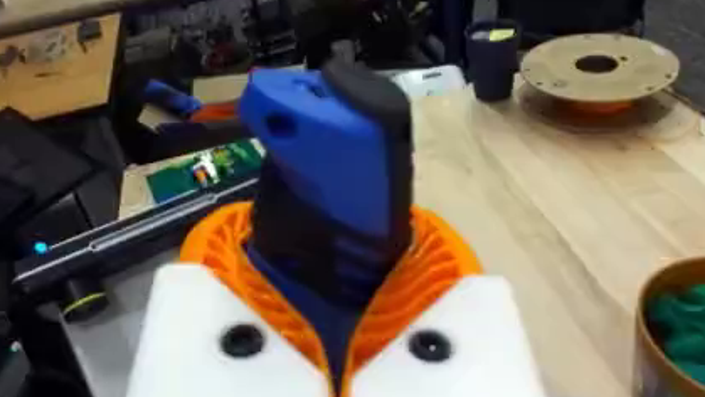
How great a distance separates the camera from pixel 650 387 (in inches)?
18.21

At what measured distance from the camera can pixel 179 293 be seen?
15.4cm

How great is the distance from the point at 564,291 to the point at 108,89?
1.126 m

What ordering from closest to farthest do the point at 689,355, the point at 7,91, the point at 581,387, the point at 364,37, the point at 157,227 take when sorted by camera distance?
the point at 157,227
the point at 689,355
the point at 581,387
the point at 7,91
the point at 364,37

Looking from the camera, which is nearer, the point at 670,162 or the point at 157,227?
the point at 157,227

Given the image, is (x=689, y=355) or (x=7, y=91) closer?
(x=689, y=355)

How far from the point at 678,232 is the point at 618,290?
0.388 ft

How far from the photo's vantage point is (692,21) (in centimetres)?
288.3

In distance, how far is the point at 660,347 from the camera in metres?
0.494

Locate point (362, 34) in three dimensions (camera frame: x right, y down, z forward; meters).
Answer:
(0.039, -0.666, 2.475)

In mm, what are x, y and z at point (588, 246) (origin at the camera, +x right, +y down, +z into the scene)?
(253, 51, 679)

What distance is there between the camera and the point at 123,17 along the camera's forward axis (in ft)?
6.302

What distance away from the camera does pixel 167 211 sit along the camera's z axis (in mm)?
280

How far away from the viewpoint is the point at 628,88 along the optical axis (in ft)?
2.792

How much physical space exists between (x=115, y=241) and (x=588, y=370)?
17.33 inches

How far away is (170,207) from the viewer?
0.282 metres

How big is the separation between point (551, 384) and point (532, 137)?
0.416m

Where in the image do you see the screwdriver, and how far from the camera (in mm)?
(322, 201), 165 mm
